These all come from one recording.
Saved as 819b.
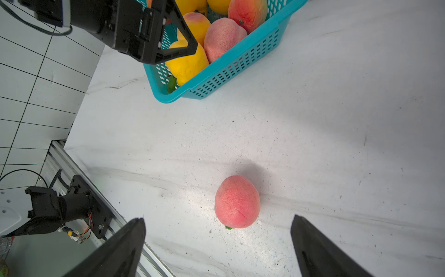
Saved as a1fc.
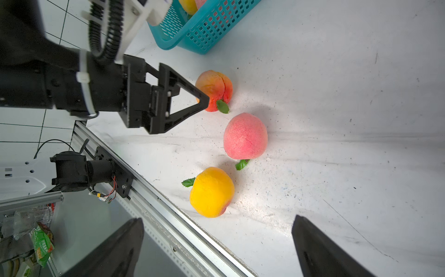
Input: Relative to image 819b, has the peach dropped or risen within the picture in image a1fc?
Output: risen
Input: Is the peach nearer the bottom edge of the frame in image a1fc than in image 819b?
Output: no
